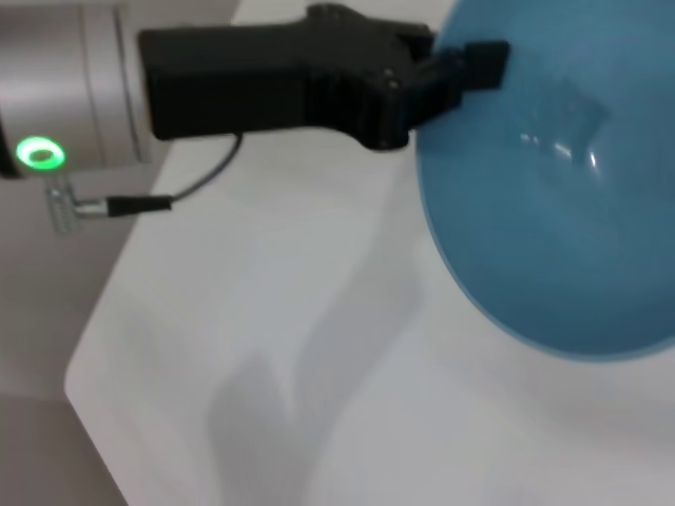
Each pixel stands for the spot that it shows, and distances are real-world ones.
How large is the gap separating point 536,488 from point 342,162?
0.262m

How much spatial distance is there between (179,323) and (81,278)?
0.471m

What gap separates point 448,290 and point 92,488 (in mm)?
663

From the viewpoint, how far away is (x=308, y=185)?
487mm

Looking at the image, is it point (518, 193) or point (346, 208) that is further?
point (346, 208)

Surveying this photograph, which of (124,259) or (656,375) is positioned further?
(124,259)

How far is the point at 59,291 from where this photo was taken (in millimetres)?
944

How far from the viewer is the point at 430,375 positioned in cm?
35.4

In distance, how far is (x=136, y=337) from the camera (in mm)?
594

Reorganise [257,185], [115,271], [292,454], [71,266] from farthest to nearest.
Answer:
[71,266] → [115,271] → [257,185] → [292,454]

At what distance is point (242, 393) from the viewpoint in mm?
464

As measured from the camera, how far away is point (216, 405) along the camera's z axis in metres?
0.480

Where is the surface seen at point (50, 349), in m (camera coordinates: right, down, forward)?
(-0.419, 0.135, 0.916)

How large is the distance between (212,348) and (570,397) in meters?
0.296

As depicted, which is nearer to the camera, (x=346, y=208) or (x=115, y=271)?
(x=346, y=208)

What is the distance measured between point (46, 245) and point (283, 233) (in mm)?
582

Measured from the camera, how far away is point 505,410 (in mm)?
317

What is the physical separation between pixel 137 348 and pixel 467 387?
14.07 inches

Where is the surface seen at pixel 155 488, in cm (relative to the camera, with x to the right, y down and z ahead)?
(-14.7, 18.2, 50.0)

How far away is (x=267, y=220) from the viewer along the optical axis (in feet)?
1.671

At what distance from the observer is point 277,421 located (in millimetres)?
428

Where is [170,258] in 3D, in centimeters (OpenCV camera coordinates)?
(-16.3, 0.4, 59.7)

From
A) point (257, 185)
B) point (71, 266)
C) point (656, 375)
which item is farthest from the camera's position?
point (71, 266)
